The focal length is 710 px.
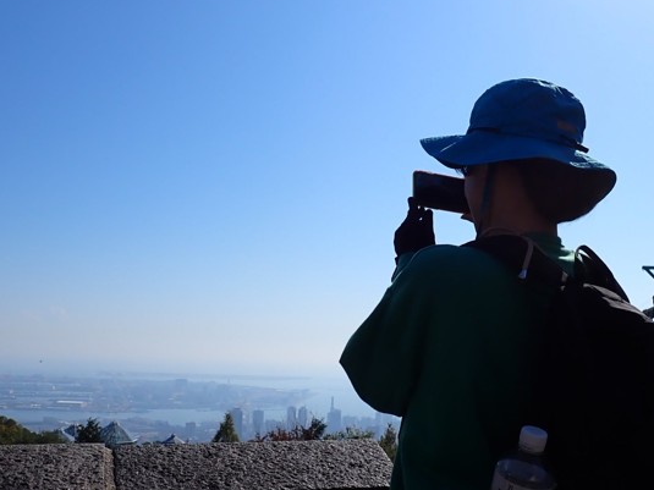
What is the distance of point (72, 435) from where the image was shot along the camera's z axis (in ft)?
26.0

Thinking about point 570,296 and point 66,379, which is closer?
point 570,296

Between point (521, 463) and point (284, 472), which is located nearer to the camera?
point (521, 463)

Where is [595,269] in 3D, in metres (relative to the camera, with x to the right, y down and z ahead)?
(0.63, 0.06, 1.66)

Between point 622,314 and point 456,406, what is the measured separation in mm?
364

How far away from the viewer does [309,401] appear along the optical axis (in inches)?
2471

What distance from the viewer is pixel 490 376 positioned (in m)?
1.40

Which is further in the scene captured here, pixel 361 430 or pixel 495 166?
pixel 361 430

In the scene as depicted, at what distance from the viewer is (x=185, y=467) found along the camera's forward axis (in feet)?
7.60

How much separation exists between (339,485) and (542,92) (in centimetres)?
138

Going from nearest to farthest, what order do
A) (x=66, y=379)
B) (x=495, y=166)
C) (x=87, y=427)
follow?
(x=495, y=166)
(x=87, y=427)
(x=66, y=379)

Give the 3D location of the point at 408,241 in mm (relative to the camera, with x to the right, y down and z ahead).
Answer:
(217, -9, 1865)

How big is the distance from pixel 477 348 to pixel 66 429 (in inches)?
318

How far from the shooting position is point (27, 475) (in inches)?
83.3

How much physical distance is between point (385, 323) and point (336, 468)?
118 centimetres

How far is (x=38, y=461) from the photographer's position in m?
2.25

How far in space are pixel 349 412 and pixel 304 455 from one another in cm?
4498

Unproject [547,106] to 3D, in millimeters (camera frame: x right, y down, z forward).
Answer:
(505, -317, 1628)

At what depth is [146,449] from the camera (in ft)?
7.99

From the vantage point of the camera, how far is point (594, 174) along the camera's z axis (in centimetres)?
159

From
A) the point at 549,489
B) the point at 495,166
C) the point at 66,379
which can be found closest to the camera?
the point at 549,489

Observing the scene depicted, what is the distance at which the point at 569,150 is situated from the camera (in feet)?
5.25

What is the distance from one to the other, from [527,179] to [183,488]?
4.54 feet
